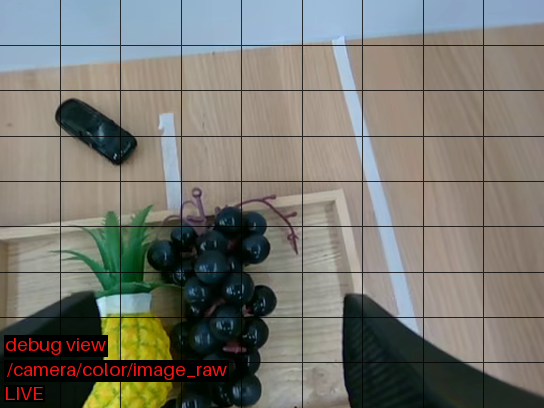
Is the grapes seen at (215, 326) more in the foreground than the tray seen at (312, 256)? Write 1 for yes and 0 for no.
1
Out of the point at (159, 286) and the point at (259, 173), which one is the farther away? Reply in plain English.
The point at (259, 173) is further.
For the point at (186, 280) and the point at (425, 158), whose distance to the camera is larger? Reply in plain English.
The point at (425, 158), it's more distant.
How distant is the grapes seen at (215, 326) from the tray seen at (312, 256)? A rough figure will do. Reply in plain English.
Around 103mm.
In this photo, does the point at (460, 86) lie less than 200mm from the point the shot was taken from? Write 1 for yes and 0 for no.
0
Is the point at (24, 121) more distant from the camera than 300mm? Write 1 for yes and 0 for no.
1
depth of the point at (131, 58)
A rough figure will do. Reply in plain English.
The point at (131, 58) sits about 384mm away.
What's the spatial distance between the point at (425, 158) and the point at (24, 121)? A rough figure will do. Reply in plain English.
Approximately 343mm.
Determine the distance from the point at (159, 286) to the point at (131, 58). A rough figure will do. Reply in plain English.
Straight line: 214mm.
